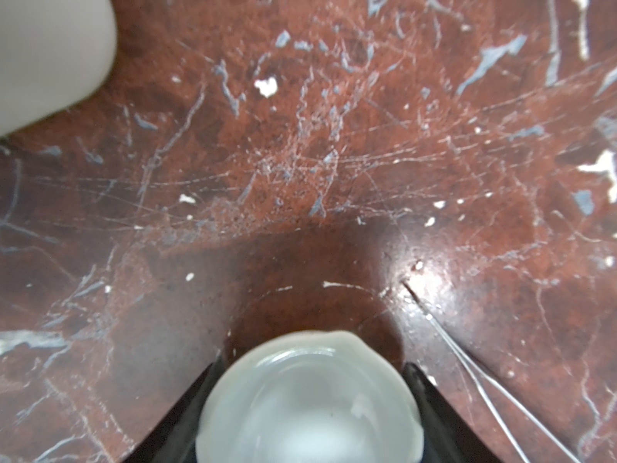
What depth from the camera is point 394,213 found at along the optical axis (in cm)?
8.6

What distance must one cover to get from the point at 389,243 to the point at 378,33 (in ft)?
0.195

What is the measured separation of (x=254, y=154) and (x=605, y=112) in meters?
0.108

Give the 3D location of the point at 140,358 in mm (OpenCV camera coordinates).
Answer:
(-65, 46, 102)

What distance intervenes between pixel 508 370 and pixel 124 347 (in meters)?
0.147

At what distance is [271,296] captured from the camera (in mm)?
94

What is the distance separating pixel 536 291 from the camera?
9.1cm

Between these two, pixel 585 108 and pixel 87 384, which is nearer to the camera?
pixel 585 108

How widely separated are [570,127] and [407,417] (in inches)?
3.73

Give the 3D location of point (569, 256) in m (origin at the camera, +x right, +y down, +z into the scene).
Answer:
(0.090, 0.008, 0.087)

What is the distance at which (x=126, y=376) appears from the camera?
10.4 cm

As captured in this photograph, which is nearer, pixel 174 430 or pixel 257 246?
pixel 174 430

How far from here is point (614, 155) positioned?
0.261 ft

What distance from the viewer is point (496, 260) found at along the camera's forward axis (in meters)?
0.088

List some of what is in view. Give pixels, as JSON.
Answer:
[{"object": "little round white dish", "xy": [309, 400]}]

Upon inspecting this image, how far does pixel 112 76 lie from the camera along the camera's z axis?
0.260 ft

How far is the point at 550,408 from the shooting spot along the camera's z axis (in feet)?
0.333
